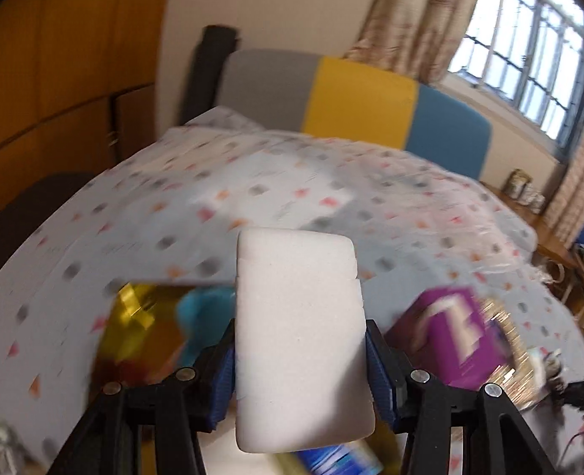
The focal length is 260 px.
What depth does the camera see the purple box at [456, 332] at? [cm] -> About 18 centimeters
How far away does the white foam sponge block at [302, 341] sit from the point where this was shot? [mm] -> About 98 millimeters
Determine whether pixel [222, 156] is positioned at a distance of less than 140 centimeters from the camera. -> Yes
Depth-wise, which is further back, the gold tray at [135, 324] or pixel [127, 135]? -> Pixel [127, 135]
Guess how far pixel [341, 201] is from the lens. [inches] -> About 23 inches
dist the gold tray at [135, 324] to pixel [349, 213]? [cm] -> About 46 centimeters
